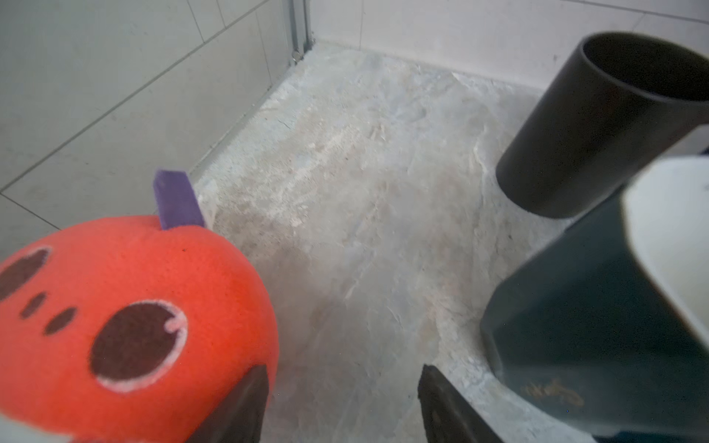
What's the spacing between the jaw tips and the red plush toy at (126,326)? (in inches) Answer in JSON.
Answer:
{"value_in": 2.9}
Looking at this photo, what's the depth of the black mug at (598,126)? (in inches) Answer in JSON.
Answer:
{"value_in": 6.0}
Right or left: which way to slide the gripper toward the black mug at (598,126)? Answer in JSON.
Answer:
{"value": "right"}
